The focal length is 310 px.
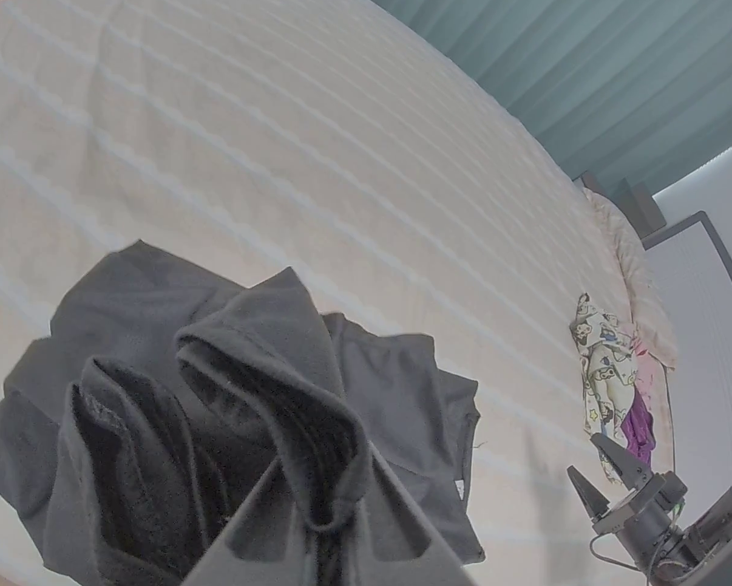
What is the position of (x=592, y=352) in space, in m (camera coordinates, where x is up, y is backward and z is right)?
(-0.120, -0.552, 0.448)

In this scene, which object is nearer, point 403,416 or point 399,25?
point 403,416

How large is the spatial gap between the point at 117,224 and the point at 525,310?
550 mm

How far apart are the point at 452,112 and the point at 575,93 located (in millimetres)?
1060

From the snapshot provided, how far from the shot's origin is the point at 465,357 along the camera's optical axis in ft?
1.21

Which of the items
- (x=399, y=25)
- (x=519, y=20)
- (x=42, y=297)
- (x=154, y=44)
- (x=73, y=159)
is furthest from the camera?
(x=519, y=20)

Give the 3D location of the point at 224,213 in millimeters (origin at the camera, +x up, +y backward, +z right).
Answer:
(71, -260, -127)

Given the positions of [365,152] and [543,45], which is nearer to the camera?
[365,152]

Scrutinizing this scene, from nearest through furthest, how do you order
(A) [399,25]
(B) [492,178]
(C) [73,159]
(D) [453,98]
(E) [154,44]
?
(C) [73,159], (E) [154,44], (B) [492,178], (D) [453,98], (A) [399,25]

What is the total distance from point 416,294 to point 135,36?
497 mm

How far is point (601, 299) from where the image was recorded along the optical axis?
0.77 metres

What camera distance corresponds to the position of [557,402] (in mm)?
455

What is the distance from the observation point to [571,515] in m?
0.39

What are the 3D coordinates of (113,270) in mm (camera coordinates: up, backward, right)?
(14, -178, -175)

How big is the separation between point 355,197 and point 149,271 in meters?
0.25

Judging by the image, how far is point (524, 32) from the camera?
1.03 metres

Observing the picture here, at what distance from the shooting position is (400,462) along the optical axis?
0.778 feet

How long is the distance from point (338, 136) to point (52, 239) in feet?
1.15

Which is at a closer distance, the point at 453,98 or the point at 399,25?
the point at 453,98

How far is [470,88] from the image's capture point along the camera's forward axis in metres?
0.90

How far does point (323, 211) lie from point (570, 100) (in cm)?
159.8

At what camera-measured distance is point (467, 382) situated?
32.8cm

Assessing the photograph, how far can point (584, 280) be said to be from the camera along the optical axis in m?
0.74
